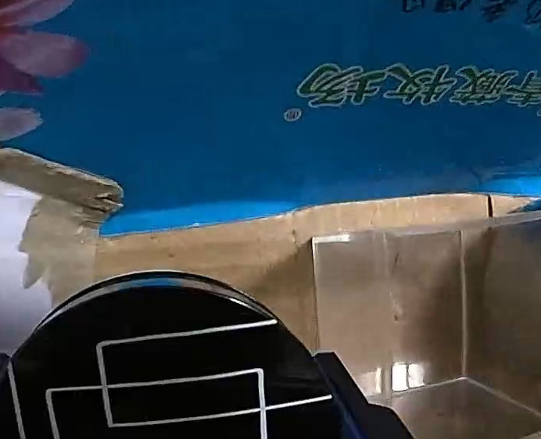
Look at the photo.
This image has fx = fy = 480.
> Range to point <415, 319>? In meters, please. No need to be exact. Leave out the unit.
0.17
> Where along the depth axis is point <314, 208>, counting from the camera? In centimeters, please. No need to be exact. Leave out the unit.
17
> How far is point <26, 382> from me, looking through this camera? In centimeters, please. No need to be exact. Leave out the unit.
8
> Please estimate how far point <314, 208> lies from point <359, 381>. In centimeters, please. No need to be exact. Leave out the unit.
7
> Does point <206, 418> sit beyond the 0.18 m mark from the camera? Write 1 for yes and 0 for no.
0
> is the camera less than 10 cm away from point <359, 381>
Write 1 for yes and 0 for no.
0
